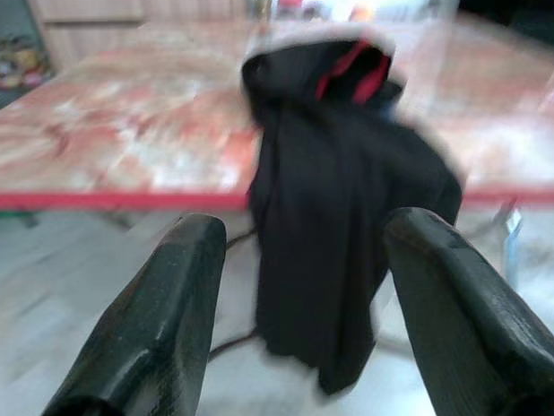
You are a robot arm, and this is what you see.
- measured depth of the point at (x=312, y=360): 0.41 m
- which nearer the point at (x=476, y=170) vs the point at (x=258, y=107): the point at (x=476, y=170)
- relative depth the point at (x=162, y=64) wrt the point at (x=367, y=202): 0.32 m
